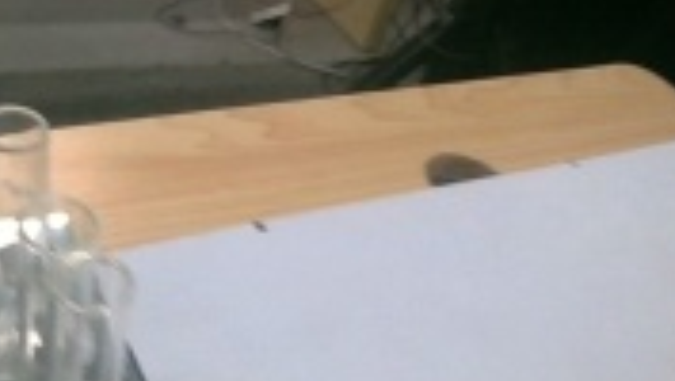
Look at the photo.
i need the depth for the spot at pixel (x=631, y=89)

Somewhere near 60.8 centimeters.

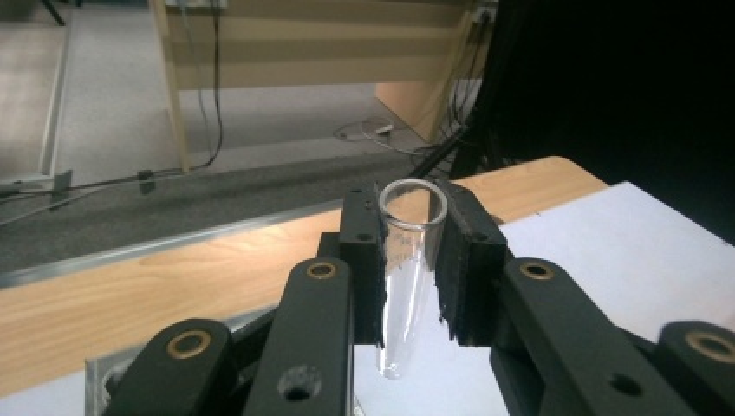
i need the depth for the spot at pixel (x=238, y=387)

Somewhere near 6.1 centimeters.

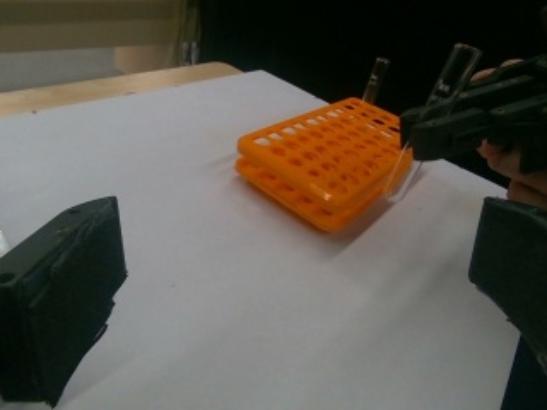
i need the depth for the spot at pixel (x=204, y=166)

Somewhere near 39.1 centimeters.

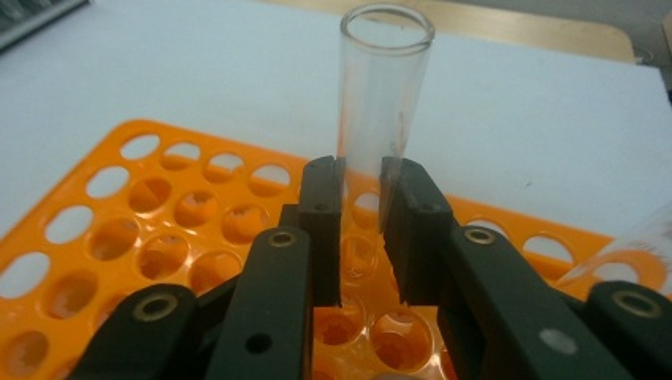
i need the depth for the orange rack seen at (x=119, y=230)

Somewhere near 13.4 centimeters.

